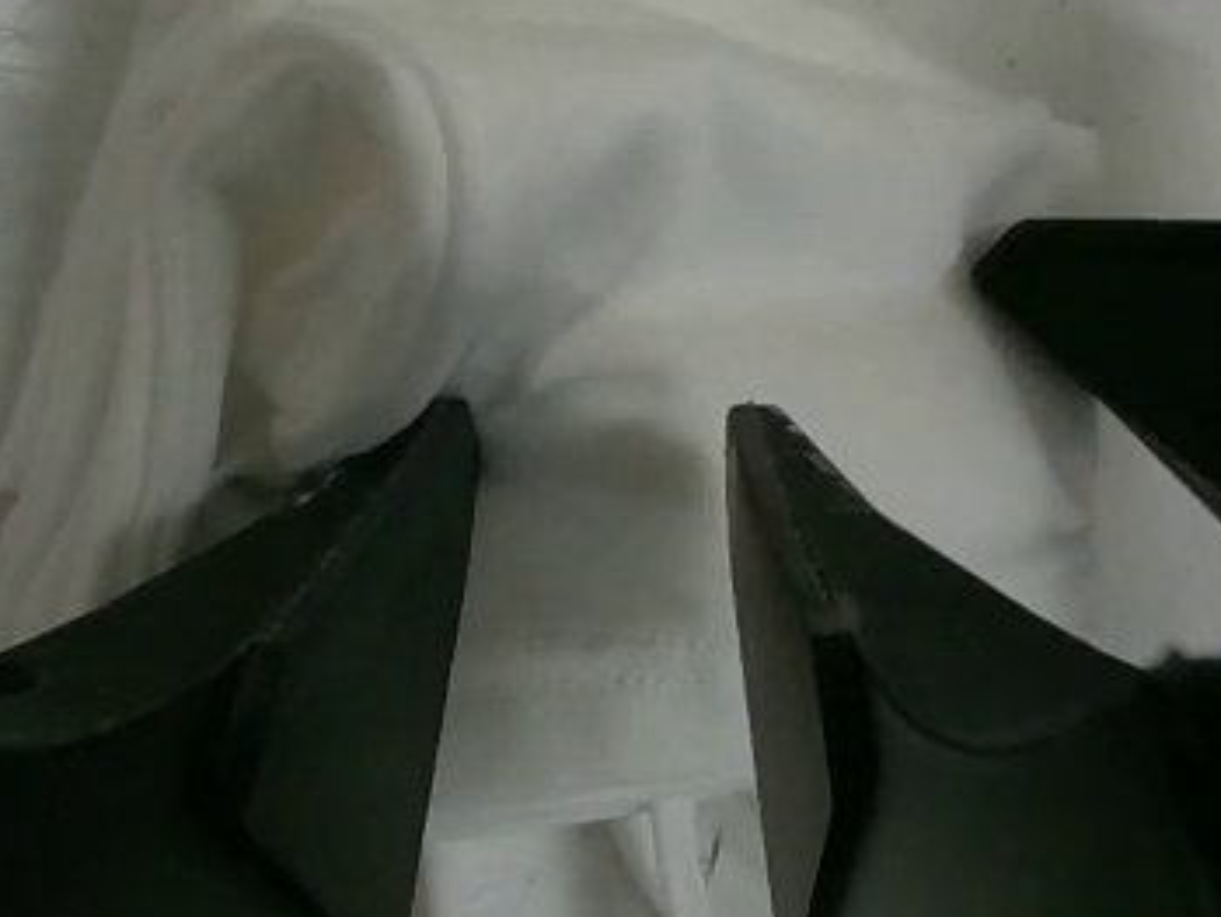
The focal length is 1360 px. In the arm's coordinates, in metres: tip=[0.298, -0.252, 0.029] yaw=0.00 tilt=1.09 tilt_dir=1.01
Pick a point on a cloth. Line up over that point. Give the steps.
Cloth: at (472, 127)
Going straight down, the gripper lands at: (551, 430)
Error right in the image ≈ -0.024 m
Error up in the image ≈ 0.031 m
Image right, in the arm's axes = (cos(yaw), sin(yaw)) = (cos(0.00), sin(0.00)) = (1.000, 0.000)
Image up, in the arm's axes = (-sin(yaw), cos(yaw)) = (0.000, 1.000)
Move = error right × image right + error up × image up = -0.024 × (1.000, 0.000) + 0.031 × (0.000, 1.000) = (-0.024, 0.031) m
Target = tip + move = (0.298, -0.252) + (-0.024, 0.031) = (0.274, -0.221) m
Distance to move = √((-0.024)² + 0.031²) = 0.039 m
Already lined up (within 0.02 m)? 0.039 ≥ 0.02, so no
